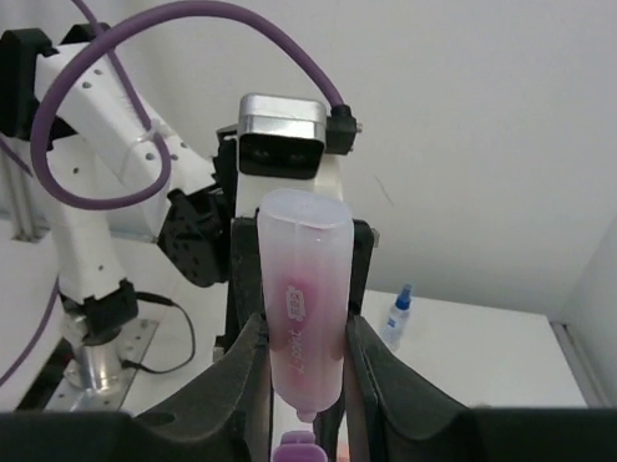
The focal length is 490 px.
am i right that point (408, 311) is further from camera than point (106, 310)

yes

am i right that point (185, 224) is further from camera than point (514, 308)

no

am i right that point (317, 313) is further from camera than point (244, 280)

no

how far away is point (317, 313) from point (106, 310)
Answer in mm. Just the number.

526

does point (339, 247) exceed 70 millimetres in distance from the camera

yes

